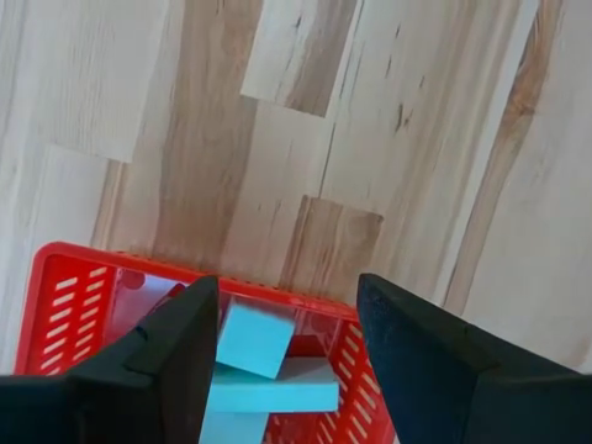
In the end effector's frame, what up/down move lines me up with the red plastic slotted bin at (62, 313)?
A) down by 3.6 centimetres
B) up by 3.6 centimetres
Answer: A) down by 3.6 centimetres
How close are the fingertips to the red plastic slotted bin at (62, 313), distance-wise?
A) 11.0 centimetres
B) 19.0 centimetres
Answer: A) 11.0 centimetres
